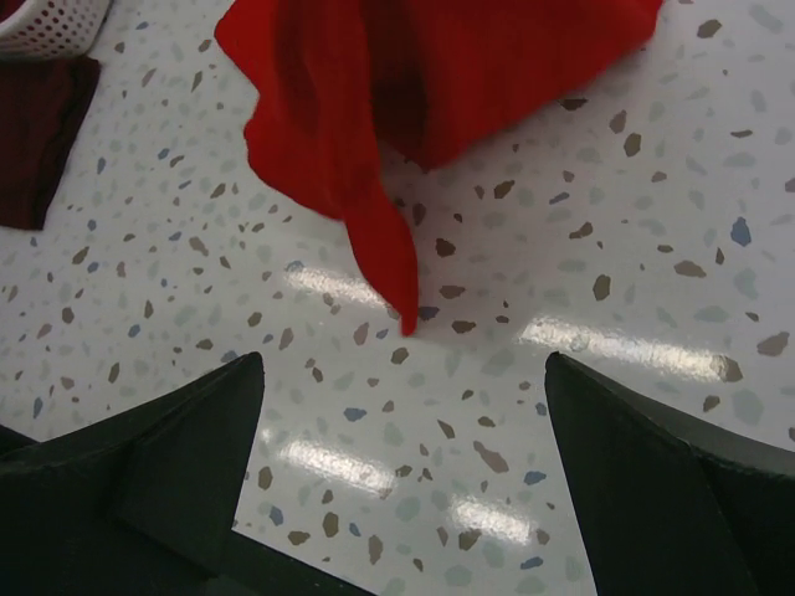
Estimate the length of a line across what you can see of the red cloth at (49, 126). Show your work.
Actual size ≈ 17.5 cm
Endpoints: (49, 61), (49, 203)
Size in the image = 203 − 61 = 142 px
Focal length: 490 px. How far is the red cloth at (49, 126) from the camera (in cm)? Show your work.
Depth = focal length × actual size ÷ size in the image = 490 × 17.5 ÷ 142 = 60.4 cm
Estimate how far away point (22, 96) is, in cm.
58.7
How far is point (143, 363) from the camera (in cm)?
47.6
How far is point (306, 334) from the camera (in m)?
0.43
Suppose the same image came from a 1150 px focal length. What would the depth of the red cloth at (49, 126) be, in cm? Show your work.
Depth = focal length × actual size ÷ size in the image = 1150 × 17.5 ÷ 142 = 141.7 cm
